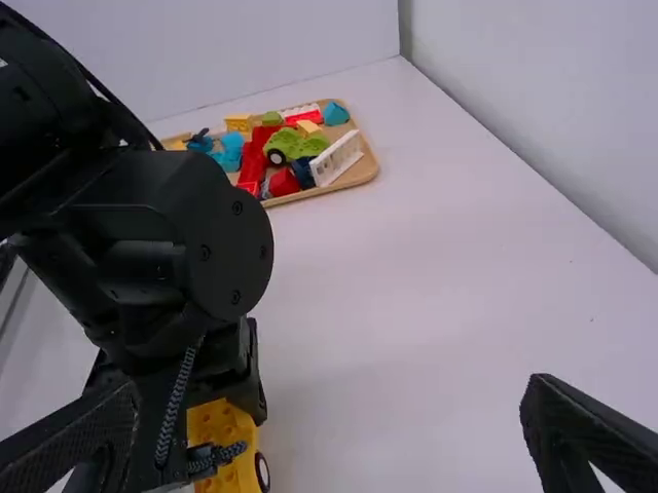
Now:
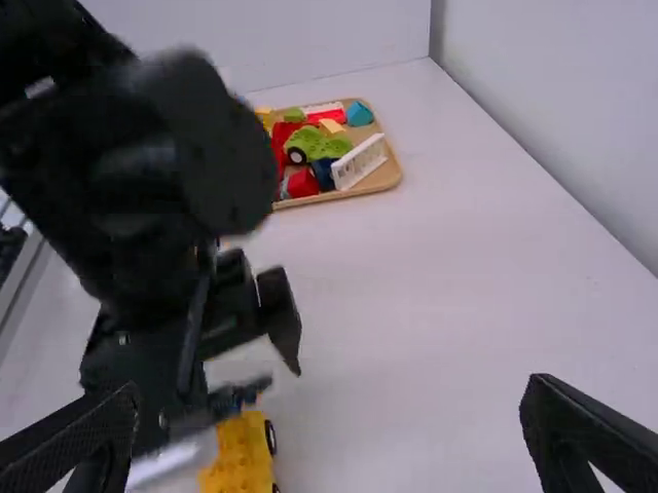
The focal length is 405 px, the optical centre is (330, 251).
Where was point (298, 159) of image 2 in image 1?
[278, 160]
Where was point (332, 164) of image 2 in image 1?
[311, 162]
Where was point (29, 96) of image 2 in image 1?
moved
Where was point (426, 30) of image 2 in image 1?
[395, 29]
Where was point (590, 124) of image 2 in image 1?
[553, 107]
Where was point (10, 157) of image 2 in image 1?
moved
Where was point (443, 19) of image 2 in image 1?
[411, 17]
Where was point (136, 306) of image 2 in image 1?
moved
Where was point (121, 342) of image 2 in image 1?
moved
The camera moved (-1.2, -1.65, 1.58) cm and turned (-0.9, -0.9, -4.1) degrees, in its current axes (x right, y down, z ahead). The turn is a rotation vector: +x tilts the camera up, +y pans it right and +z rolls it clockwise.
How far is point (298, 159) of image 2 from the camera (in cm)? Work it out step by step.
Match in image 1: (278, 160)
Lens distortion: small
Corrected for the turn = (278, 160) rotated by (0.9, 0.9, 4.1) degrees = (291, 150)
Shift in y = 150 - 159 = -9 px, too small to triangulate
Depth by eye ~ 57.4 cm
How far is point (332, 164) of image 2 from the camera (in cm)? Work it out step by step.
Match in image 1: (311, 162)
Lens distortion: small
Corrected for the turn = (311, 162) rotated by (0.9, 0.9, 4.1) degrees = (324, 154)
Shift in y = 154 - 164 = -10 px
Pixels from centre = 154 - 251 = -97 px
Depth = (focal length * move down - pixels from centre * move ahead) / shift = (405 * (-1.65) - (-97) * 1.58) / (-10) = (-668.25 - (-153.26)) / (-10) = -514.99 / (-10) = 51.5 cm
